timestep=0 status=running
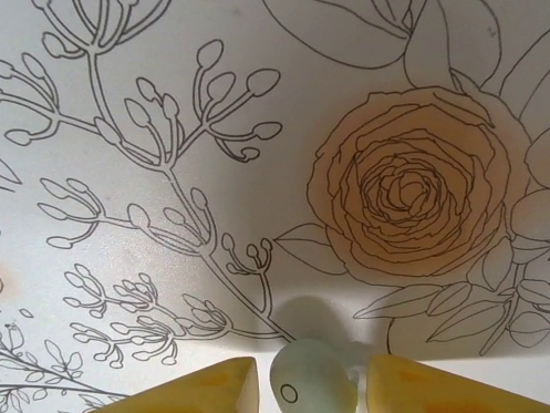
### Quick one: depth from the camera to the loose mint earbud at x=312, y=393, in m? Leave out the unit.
0.090

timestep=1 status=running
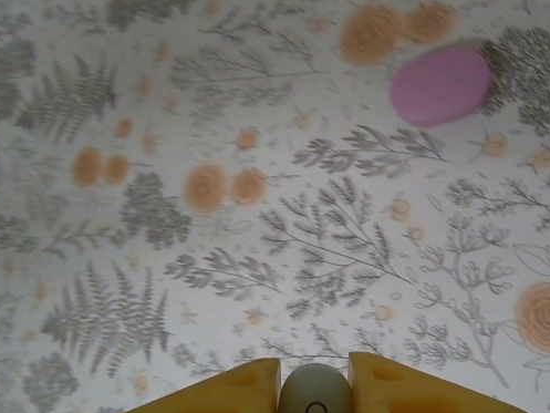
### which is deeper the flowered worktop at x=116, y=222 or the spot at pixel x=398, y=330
flowered worktop at x=116, y=222

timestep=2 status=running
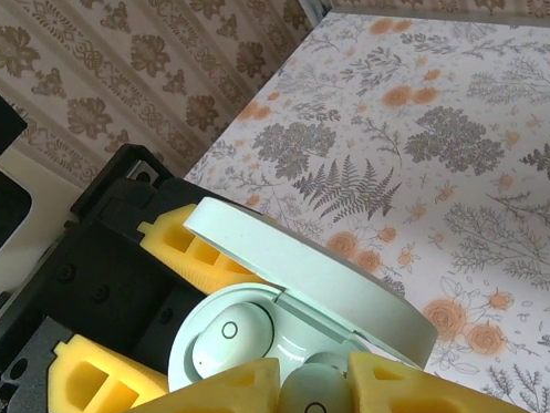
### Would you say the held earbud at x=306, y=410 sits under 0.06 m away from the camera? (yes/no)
no

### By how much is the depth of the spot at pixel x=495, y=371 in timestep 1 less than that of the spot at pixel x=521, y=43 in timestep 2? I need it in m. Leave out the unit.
0.293

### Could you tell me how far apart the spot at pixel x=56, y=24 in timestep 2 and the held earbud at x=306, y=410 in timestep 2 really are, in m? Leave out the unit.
0.708

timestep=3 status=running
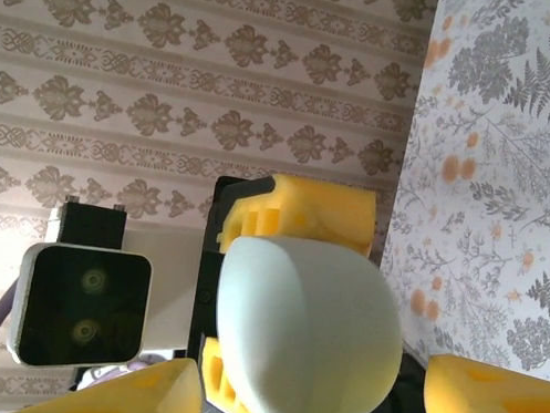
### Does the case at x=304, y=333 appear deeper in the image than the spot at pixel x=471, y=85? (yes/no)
no

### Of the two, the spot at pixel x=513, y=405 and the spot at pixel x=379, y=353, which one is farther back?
spot at pixel x=379, y=353

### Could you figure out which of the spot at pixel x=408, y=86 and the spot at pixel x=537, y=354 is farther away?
spot at pixel x=408, y=86

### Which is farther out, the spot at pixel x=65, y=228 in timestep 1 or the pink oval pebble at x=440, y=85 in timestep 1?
spot at pixel x=65, y=228 in timestep 1

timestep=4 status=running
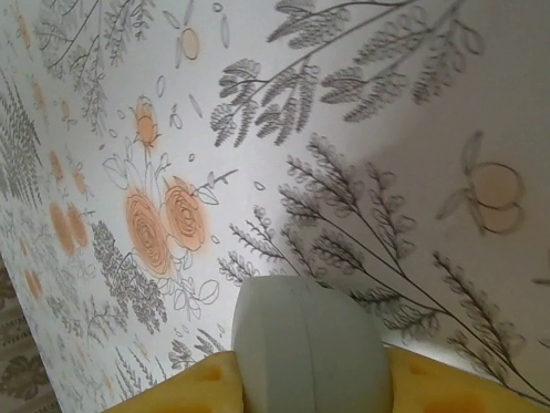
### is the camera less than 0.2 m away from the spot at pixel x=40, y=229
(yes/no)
no

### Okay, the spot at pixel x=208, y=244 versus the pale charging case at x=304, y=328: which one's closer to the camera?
pale charging case at x=304, y=328

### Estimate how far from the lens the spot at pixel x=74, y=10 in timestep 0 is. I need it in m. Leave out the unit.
0.074

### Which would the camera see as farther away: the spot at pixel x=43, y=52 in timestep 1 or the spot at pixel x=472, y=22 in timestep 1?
spot at pixel x=43, y=52 in timestep 1

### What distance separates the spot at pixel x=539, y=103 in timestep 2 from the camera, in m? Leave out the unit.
0.469

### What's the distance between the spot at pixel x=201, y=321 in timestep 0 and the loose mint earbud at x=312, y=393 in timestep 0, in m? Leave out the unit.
0.029

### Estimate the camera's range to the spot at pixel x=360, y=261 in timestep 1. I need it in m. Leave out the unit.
0.285

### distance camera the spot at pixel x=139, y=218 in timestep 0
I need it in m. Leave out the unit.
0.090

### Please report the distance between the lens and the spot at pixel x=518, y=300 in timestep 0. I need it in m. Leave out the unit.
0.085

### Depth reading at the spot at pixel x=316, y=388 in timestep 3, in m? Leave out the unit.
0.087

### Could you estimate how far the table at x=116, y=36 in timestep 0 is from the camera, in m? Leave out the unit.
0.075

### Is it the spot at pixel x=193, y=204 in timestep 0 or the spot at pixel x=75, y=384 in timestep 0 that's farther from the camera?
spot at pixel x=75, y=384 in timestep 0

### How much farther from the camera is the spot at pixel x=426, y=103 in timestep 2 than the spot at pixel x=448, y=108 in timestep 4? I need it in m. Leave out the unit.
0.481

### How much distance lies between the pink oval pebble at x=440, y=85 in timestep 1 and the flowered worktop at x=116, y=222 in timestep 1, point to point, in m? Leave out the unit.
0.297

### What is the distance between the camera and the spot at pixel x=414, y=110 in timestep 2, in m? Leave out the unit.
0.565

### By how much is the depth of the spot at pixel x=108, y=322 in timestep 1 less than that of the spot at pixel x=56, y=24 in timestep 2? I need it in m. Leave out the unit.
0.251

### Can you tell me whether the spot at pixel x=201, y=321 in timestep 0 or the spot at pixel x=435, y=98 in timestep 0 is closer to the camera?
spot at pixel x=435, y=98 in timestep 0

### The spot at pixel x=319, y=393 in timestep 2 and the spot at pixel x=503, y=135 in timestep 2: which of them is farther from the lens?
spot at pixel x=503, y=135 in timestep 2

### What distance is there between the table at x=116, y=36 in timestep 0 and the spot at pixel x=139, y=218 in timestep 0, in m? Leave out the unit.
0.035

